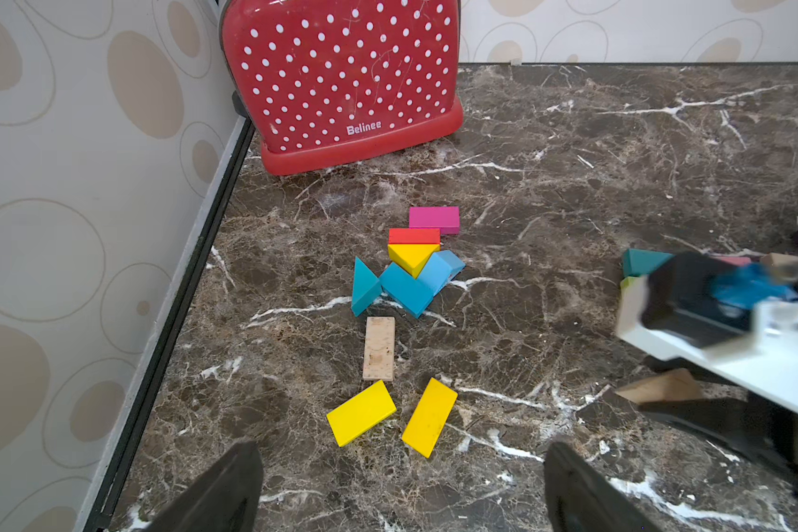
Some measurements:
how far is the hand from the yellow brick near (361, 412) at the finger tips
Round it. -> 8 in
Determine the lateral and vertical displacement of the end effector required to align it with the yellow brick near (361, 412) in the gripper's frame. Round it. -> left: 1 in; down: 6 in
